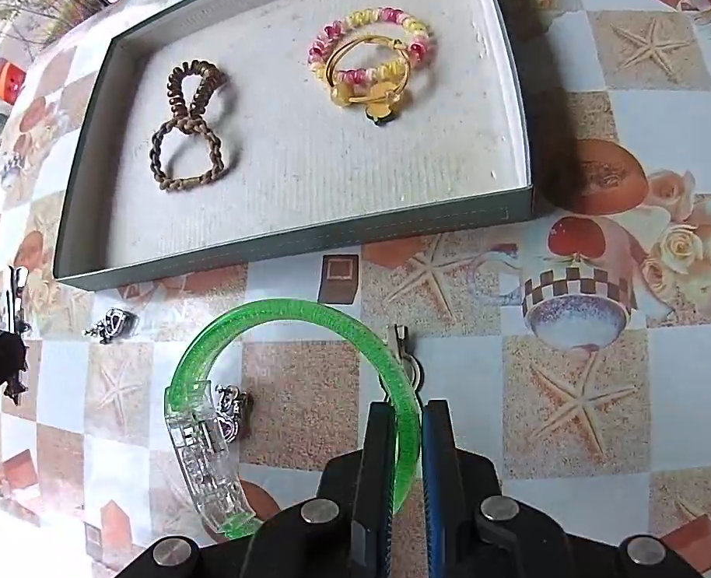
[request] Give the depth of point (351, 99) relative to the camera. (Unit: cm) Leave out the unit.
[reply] 25
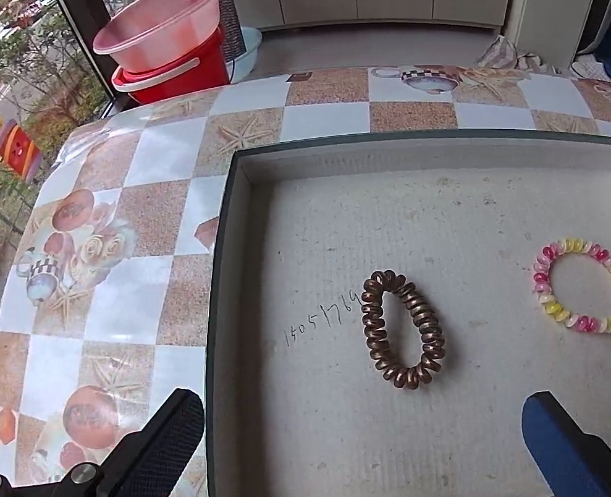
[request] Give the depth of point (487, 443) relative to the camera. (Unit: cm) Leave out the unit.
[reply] 16
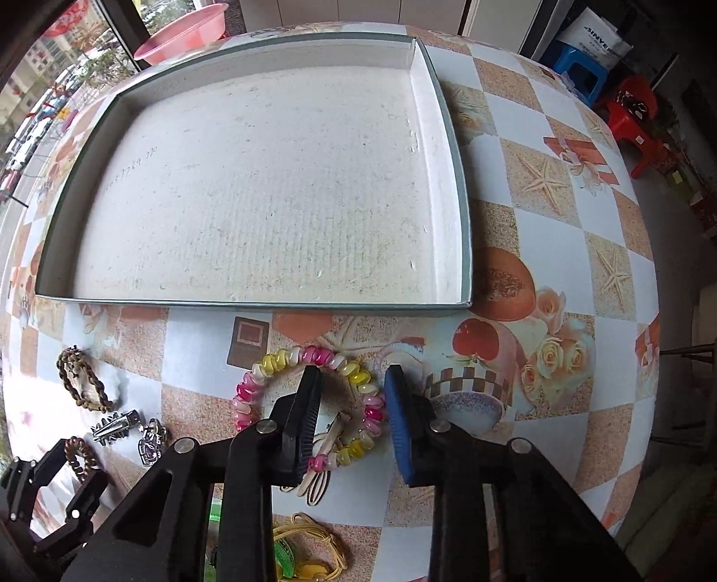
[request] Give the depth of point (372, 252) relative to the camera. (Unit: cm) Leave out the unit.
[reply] 14
